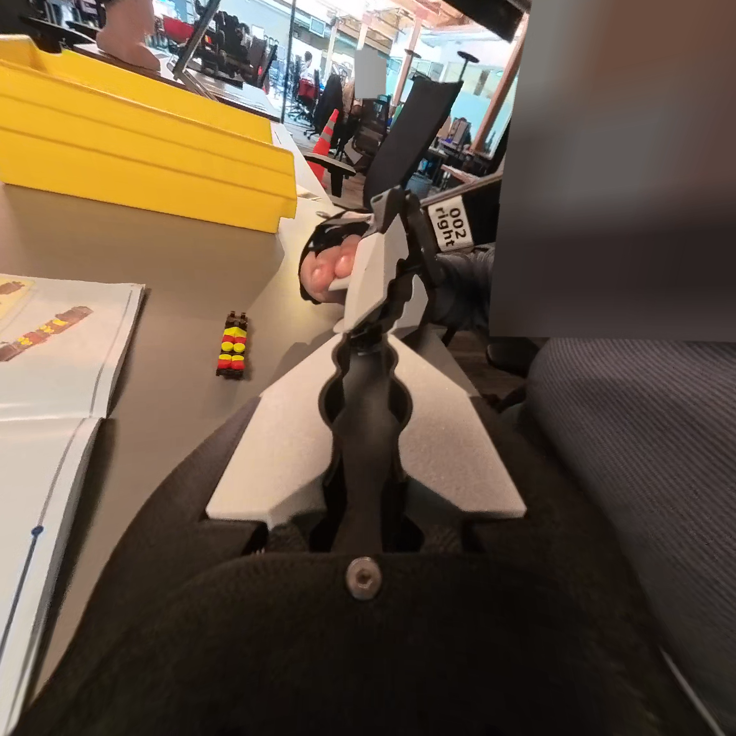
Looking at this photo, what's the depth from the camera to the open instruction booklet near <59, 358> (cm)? roughly 17.7 cm
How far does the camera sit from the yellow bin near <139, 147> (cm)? roughly 31.3 cm
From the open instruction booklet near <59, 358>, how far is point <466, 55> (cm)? roughly 681.3 cm
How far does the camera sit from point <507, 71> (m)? roughly 4.295 m
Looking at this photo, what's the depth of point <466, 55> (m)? roughly 4.731 m
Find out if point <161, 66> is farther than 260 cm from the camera nope
